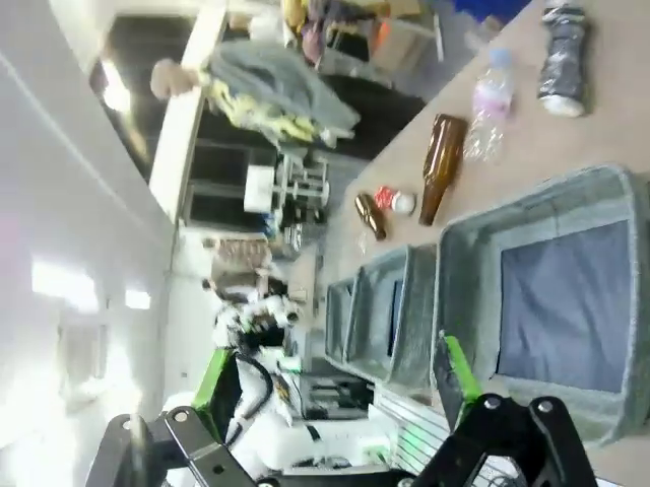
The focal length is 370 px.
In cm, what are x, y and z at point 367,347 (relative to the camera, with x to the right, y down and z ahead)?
(9.3, 21.2, 79.3)

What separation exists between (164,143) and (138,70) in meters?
1.206

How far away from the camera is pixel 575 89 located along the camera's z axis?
0.300 meters

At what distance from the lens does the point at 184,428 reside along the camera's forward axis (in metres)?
0.088

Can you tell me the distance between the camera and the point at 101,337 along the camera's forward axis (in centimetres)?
297.1

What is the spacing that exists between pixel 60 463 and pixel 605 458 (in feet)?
10.115

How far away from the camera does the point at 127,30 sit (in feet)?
13.932

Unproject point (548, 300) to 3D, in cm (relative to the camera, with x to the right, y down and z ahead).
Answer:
(25.0, 5.5, 35.8)

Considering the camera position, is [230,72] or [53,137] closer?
[230,72]

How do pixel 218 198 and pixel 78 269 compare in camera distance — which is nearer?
pixel 78 269

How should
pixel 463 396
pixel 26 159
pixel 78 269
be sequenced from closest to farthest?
1. pixel 463 396
2. pixel 26 159
3. pixel 78 269

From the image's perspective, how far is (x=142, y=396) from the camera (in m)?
4.161

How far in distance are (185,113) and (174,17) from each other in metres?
1.550

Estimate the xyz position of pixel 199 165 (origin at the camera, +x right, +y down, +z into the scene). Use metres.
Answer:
(-1.878, -1.282, 5.196)

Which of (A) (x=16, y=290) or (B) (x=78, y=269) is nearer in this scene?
(A) (x=16, y=290)

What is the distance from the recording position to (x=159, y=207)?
4832mm

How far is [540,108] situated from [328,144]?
3.767 feet

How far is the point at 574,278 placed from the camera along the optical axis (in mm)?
325

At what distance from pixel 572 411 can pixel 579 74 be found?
35.6 centimetres

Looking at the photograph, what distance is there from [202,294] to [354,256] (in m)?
4.724

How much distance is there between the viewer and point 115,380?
3263 mm

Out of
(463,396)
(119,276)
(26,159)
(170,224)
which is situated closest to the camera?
(463,396)

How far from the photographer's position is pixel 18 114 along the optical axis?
146.1cm
